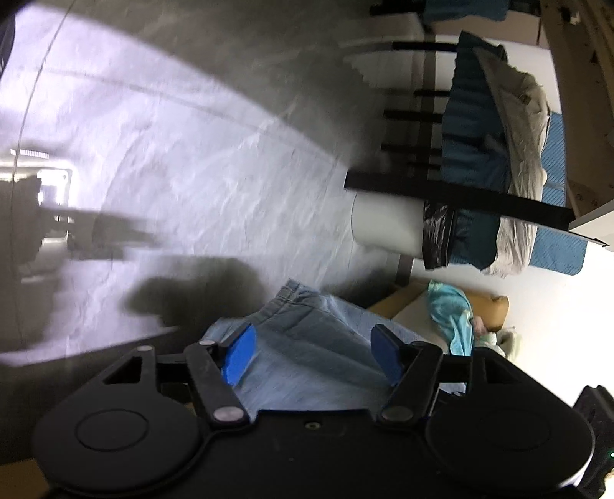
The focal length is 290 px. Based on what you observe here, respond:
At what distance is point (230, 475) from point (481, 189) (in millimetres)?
613

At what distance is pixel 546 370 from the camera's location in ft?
2.937

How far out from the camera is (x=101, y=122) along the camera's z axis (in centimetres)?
20.4

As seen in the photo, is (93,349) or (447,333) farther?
(447,333)

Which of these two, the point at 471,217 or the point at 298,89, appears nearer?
the point at 298,89

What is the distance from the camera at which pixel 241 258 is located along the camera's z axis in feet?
1.426

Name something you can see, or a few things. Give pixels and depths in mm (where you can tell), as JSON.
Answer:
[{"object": "turquoise garment", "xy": [453, 319], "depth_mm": 559}, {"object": "cardboard box", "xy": [407, 303]}, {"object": "white cylinder", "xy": [388, 227], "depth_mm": 687}, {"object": "black rack", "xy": [453, 196], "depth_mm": 537}, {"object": "black plastic bag", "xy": [438, 234], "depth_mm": 614}]

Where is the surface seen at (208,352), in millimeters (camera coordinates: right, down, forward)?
(-38, 32, 95)

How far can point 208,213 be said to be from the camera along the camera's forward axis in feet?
1.187

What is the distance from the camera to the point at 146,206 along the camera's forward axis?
0.280 metres

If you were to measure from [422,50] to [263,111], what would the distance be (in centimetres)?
72.6

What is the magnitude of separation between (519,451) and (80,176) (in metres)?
0.345

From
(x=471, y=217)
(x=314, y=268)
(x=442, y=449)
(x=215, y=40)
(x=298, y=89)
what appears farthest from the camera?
(x=471, y=217)

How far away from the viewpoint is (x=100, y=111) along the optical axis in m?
0.199

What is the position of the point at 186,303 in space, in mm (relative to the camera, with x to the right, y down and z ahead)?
(-173, 54, 360)

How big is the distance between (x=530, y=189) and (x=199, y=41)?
0.776 meters

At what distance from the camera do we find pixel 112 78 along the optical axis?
0.195 m

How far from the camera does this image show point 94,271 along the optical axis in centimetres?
23.9
